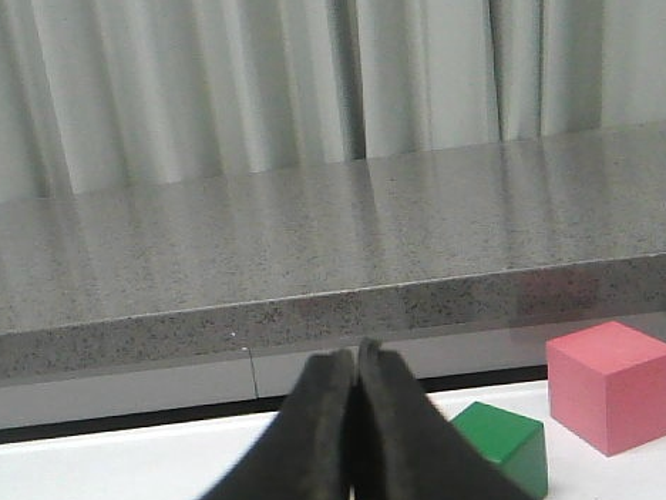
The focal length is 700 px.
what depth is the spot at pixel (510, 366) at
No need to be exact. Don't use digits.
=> Fifty-six centimetres.
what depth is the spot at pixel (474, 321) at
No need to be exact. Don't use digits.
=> Fifty-five centimetres.
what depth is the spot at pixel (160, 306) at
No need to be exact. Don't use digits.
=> Fifty-seven centimetres.
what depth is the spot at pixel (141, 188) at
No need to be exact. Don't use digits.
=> One hundred eighteen centimetres.
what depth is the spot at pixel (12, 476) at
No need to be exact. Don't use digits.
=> Fifty-four centimetres.
